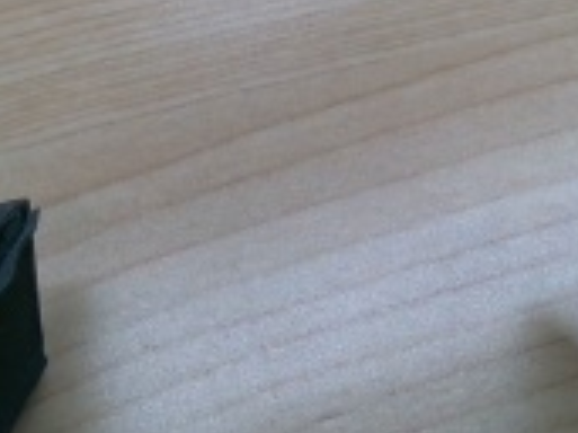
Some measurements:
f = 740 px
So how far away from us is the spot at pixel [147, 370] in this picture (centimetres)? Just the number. 10.1
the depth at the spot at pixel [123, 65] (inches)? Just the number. 4.9
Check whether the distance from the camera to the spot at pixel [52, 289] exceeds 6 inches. no
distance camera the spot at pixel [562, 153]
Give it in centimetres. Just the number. 12.0
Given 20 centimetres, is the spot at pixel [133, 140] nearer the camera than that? yes
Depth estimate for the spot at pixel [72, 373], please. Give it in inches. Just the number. 4.0
